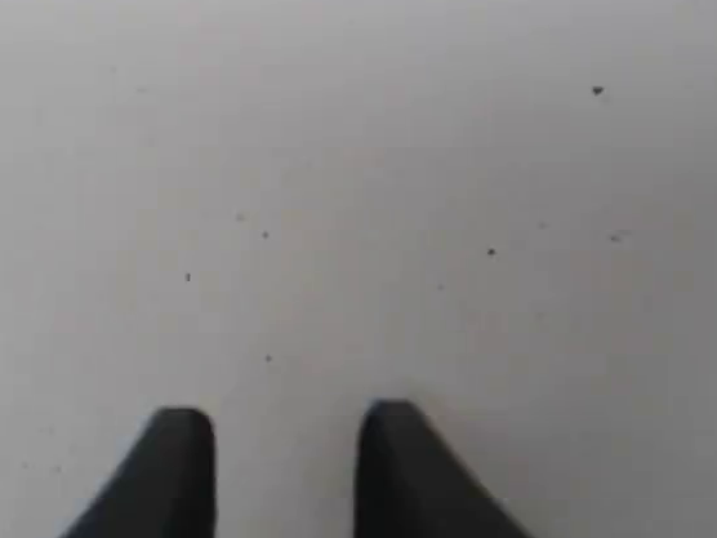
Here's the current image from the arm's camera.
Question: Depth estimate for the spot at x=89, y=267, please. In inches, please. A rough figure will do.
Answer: about 7 inches

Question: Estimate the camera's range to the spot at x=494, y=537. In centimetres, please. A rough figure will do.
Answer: about 9 centimetres

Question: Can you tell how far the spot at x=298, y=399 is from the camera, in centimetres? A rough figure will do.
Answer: about 20 centimetres

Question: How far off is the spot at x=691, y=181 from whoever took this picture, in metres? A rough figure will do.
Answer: about 0.20 metres

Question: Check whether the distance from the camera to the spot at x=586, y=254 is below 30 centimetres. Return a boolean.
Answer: true

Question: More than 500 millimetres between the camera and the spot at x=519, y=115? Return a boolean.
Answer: false

